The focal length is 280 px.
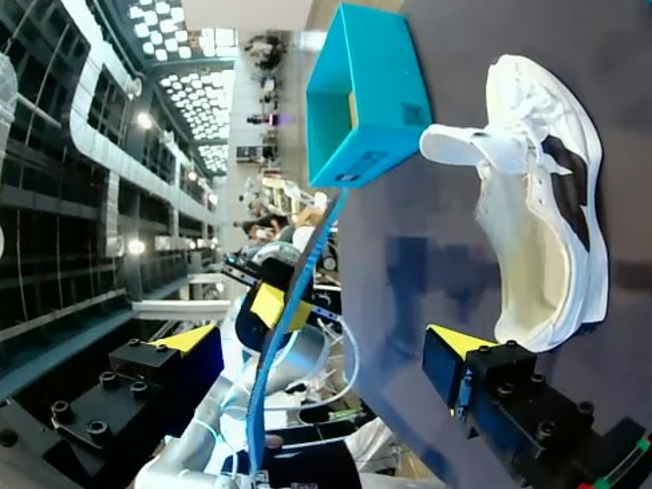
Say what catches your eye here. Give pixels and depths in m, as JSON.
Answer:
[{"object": "shoe", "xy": [542, 206], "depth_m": 0.151}]

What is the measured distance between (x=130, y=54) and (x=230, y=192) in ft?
15.333

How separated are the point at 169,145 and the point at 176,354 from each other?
8336 mm

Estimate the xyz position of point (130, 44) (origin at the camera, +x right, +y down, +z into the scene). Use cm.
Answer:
(-478.3, -474.9, 428.3)

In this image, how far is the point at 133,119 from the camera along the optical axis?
542.6 centimetres

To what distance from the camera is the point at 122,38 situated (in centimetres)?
385.0

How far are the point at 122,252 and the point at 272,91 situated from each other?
5.572 meters

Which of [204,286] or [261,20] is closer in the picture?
[261,20]

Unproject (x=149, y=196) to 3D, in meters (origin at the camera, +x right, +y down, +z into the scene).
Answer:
(-4.765, -1.233, 6.448)

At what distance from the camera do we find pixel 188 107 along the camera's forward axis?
20.864 feet

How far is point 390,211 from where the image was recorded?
23.57 inches

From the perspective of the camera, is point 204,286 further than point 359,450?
Yes

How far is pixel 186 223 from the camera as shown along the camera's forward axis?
720.9 centimetres

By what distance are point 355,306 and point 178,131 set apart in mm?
7980

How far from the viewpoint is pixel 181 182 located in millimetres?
6988

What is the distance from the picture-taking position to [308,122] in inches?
28.77

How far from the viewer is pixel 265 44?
18.652 feet

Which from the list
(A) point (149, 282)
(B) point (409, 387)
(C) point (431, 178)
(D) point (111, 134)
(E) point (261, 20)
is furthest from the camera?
(A) point (149, 282)
